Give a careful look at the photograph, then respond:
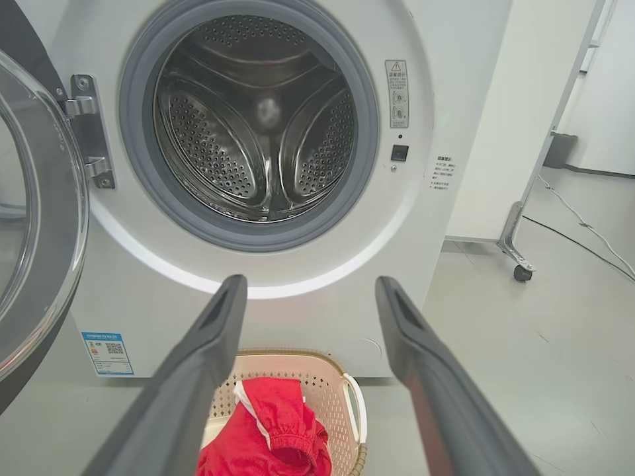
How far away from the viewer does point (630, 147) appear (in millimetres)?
2635

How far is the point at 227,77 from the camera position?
687 mm

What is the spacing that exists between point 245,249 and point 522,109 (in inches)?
38.14

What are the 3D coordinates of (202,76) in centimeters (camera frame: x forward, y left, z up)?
(69.3, 24.0, 33.9)

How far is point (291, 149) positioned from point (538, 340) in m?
0.805

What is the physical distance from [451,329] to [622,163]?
3049 millimetres

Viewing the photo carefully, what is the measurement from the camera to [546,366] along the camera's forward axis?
2.469ft

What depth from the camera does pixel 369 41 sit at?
1.248ft

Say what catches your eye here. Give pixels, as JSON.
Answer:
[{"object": "black cable", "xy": [601, 258]}]

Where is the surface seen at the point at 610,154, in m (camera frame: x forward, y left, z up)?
(2.660, -2.457, 0.704)

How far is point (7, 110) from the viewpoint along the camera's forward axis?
0.823 feet

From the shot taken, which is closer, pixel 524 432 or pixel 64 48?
pixel 64 48

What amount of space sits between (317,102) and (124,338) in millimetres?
598

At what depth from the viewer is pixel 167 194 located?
0.438 m

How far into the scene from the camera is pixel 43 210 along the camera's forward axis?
29.8 centimetres

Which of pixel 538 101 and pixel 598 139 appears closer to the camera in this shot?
pixel 538 101

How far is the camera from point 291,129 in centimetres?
74.6

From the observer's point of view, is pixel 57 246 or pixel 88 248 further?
pixel 88 248
